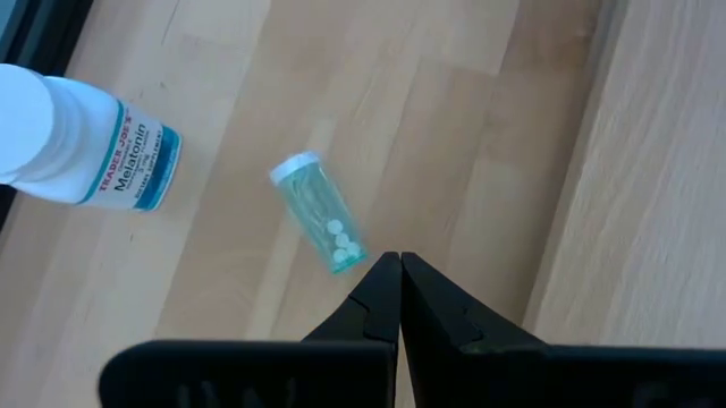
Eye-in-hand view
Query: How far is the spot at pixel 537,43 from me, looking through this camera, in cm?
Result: 21.4 centimeters
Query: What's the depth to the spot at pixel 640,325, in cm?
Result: 15.6 centimeters
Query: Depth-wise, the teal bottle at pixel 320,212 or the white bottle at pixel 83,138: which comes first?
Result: the white bottle
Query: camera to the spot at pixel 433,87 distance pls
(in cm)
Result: 21.1 centimeters
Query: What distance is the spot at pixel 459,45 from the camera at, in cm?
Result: 21.4 centimeters
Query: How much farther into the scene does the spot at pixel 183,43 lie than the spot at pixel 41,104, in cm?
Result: 8.8 centimeters
